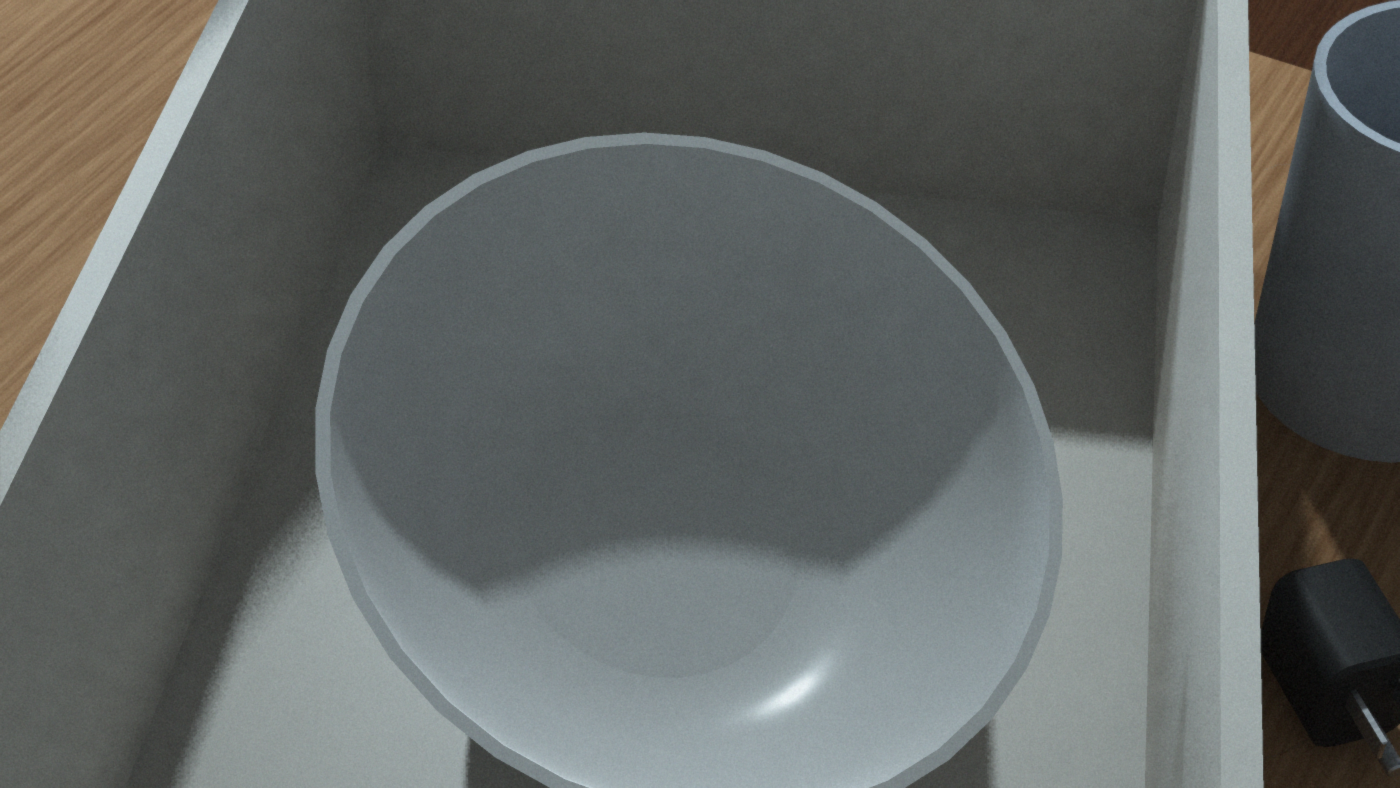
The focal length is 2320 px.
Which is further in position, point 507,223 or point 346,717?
point 346,717

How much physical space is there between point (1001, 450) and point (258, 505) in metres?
0.22

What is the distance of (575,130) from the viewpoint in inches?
28.38

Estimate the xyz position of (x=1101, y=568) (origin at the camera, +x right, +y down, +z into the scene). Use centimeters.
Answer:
(10.6, 4.6, 61.2)

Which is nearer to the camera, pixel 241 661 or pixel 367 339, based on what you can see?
pixel 367 339

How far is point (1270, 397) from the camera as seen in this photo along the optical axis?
0.66 m

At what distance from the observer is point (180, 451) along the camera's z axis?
22.79 inches

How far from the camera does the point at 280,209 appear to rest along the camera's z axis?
2.101 feet

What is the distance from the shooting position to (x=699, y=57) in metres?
0.69

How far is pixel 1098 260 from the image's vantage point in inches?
27.46

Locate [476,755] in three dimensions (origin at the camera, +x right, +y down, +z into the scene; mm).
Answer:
(-55, 89, 571)

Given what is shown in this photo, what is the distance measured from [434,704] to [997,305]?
0.944 feet

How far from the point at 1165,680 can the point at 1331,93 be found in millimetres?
159

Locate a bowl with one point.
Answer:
(687, 473)

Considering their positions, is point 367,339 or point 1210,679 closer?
point 1210,679

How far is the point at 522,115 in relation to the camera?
72.0 centimetres

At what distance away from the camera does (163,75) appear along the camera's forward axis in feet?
2.52

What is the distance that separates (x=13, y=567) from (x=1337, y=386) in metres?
0.35
